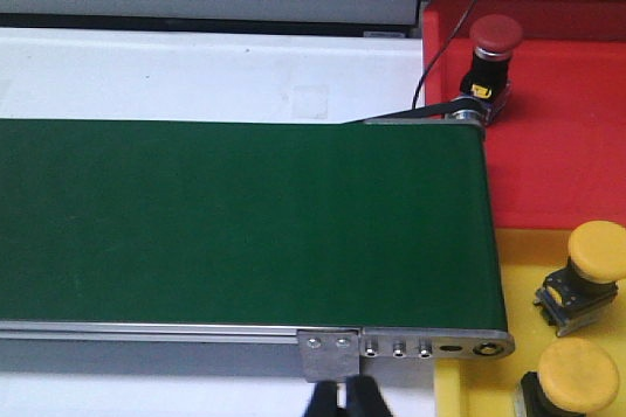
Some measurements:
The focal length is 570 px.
If only the right half of the picture were kept, would the part of the red tray @ <605, 133> be cropped out? no
In which direction, right or left, would the red tray @ <605, 133> travel across the frame if it were brought toward the middle? left
